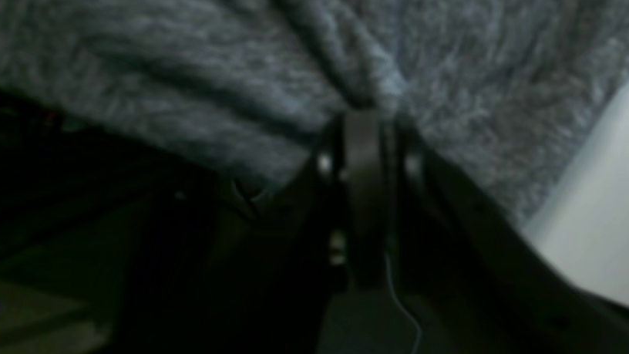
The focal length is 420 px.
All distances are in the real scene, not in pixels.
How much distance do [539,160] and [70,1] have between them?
0.11m

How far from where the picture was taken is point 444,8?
10.6cm

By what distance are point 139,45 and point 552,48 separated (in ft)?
0.34

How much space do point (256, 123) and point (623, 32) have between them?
9.9 cm

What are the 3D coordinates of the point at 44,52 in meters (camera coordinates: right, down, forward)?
(-0.062, -0.029, 0.110)

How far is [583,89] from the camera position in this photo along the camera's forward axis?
0.313 feet

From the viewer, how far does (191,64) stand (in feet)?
0.35

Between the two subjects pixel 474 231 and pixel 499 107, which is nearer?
pixel 474 231

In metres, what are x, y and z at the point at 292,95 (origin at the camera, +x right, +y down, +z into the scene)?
(-0.005, -0.020, 0.107)

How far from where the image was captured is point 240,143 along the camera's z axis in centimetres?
11.2

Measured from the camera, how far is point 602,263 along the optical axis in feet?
0.39

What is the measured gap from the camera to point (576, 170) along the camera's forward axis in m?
0.12

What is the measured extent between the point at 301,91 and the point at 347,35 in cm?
1.8

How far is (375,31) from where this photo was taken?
0.10 m

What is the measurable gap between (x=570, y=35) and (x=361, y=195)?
2.83 inches

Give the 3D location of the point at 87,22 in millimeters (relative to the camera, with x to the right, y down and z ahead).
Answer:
(-50, -35, 105)

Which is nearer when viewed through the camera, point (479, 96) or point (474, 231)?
point (474, 231)

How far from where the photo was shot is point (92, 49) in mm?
108

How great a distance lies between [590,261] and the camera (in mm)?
120

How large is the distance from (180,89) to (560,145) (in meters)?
0.10
